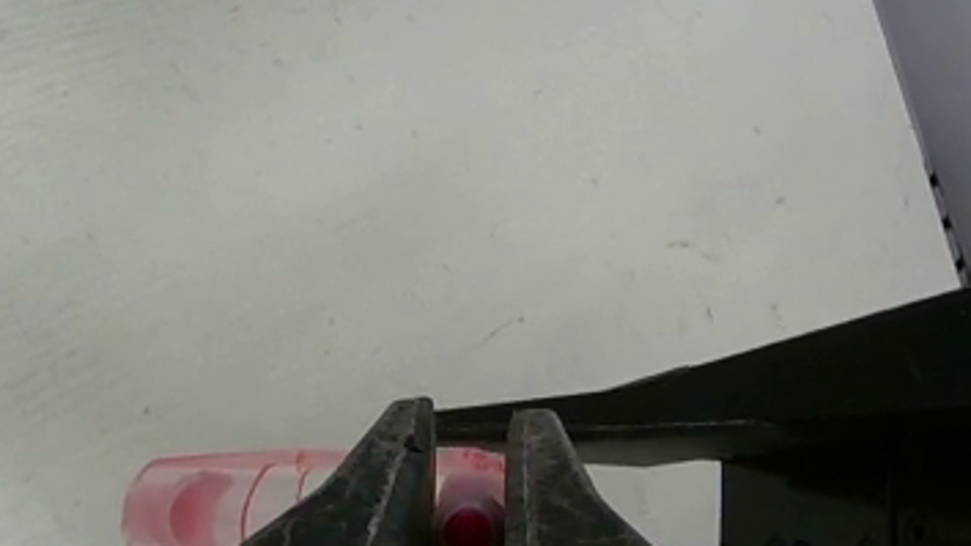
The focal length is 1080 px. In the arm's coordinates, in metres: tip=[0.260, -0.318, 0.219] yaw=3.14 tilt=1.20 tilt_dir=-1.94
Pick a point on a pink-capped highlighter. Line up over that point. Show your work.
Pink-capped highlighter: pixel (196, 506)
Where the gripper would land: (2, 459)
Gap right in the picture ≈ -0.010 m, ignoring height (the point only appears right of the landing spot because of the viewpoint)
Gap up in the picture ≈ -0.011 m
Picture right, in the arm's axes = (cos(yaw), sin(yaw)) = (cos(3.14), sin(3.14)) = (-1.000, 0.002)
Picture up, in the arm's axes = (-sin(yaw), cos(yaw)) = (-0.002, -1.000)
Move = gap right × picture right + gap up × picture up = -0.010 × (-1.000, 0.002) + (-0.011) × (-0.002, -1.000) = (0.010, 0.011) m
Goal = tip + move = (0.260, -0.318) + (0.010, 0.011) = (0.270, -0.307) m
Distance to move = √(0.010² + 0.011²) = 0.015 m
Lined up to begin with (within 0.02 m)? 0.015 < 0.02, so yes
